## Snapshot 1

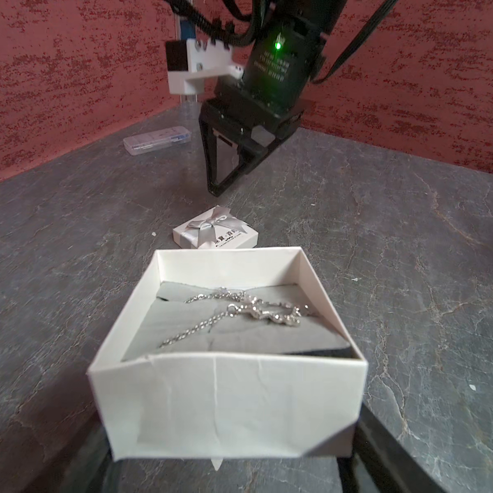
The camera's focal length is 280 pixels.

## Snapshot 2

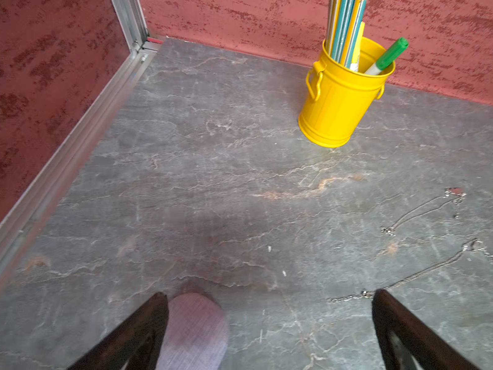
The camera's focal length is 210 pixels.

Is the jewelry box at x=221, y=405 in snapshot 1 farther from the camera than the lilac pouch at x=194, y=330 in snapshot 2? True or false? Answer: False.
